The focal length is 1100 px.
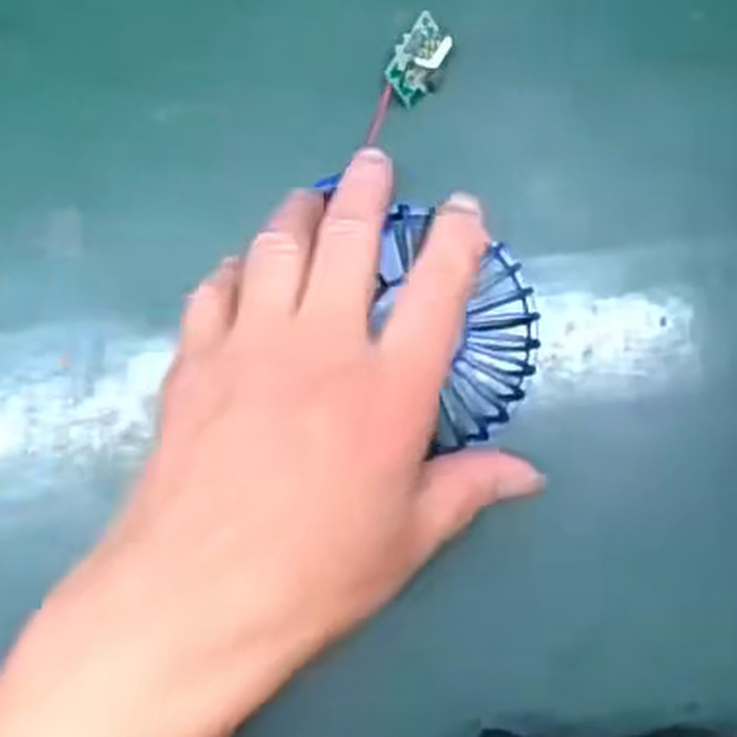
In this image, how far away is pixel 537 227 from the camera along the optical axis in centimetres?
40.0

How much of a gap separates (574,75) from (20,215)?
0.209 m

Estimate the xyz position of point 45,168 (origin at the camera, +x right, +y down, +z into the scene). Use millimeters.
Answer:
(-117, -73, 395)

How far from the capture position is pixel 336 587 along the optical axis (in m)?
0.300

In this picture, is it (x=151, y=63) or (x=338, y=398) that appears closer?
(x=338, y=398)

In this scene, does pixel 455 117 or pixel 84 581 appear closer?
pixel 84 581

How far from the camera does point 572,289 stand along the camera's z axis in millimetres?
398

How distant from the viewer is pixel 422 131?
39.5cm

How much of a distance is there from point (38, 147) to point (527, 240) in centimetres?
18.1

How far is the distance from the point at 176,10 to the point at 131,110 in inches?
1.59

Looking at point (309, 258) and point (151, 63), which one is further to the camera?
point (151, 63)

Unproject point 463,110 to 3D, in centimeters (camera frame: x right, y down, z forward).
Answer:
(3.5, -9.6, 39.7)

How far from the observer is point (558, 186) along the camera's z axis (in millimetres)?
401

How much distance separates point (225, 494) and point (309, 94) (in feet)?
0.551

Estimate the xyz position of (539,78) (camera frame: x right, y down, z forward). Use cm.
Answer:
(6.4, -10.8, 39.8)

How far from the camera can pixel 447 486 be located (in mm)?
332

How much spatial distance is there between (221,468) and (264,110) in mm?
157

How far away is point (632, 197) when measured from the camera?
402 millimetres

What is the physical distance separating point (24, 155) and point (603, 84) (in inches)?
8.45

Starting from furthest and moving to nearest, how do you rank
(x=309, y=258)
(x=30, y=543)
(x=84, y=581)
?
(x=30, y=543) > (x=309, y=258) > (x=84, y=581)

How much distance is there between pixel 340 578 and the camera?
11.82 inches

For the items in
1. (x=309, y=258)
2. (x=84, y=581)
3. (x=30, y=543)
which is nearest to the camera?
(x=84, y=581)

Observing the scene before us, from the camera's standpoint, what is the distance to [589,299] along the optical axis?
0.398 meters
